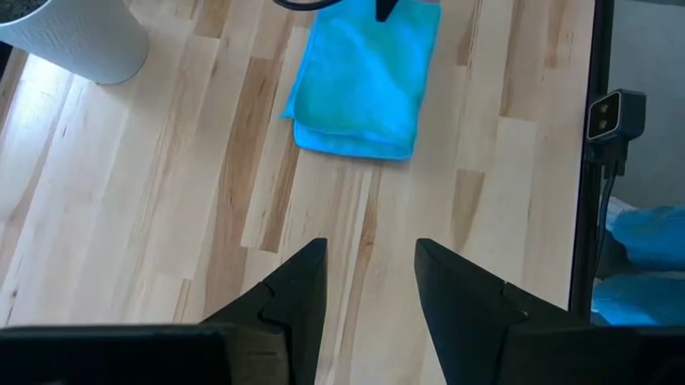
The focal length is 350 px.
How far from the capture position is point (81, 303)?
393 millimetres

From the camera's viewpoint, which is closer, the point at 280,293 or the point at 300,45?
the point at 280,293

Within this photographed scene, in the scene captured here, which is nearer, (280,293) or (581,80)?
(280,293)

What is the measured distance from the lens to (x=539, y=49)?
411 mm

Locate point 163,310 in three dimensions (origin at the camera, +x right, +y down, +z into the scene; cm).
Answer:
(-20.4, 13.0, 38.6)

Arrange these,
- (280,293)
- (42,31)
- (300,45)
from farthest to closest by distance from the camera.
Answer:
1. (300,45)
2. (42,31)
3. (280,293)

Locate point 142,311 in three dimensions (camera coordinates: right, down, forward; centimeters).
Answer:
(-22.8, 13.1, 38.7)

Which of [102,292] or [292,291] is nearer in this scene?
[292,291]

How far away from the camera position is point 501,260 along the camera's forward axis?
1.223ft

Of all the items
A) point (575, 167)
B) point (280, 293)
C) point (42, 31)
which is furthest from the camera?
point (575, 167)

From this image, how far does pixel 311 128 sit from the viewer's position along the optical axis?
38.6 centimetres

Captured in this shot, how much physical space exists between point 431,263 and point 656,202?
150.1 cm

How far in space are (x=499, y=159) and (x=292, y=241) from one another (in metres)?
0.251

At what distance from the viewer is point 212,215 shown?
15.79 inches

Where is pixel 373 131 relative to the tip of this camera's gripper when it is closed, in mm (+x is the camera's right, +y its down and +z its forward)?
(20, -89, 268)

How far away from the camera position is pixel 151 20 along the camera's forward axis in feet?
1.476

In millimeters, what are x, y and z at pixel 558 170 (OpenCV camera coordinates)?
(239, -28, 385)

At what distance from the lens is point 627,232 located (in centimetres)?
106.2

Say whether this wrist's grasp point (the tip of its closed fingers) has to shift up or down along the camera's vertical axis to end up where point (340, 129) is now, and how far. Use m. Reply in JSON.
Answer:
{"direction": "up", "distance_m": 0.091}

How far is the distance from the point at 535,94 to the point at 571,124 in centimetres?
5.2

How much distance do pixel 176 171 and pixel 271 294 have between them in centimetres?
39.6

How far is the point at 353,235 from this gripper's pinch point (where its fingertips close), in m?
0.279

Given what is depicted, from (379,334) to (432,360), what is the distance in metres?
0.061

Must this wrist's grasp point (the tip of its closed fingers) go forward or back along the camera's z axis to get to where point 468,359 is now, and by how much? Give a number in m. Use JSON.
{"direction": "back", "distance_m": 0.037}

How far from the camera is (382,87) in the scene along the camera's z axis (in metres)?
0.385

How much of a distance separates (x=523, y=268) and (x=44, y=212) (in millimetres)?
560

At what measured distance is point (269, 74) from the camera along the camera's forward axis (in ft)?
1.400
